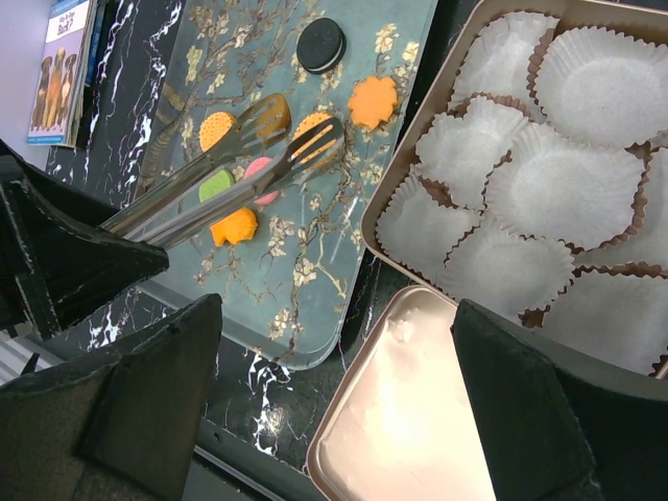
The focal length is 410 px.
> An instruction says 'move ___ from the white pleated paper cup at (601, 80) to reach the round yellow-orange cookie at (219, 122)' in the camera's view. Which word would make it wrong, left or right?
Right.
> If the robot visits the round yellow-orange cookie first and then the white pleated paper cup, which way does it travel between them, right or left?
Right.
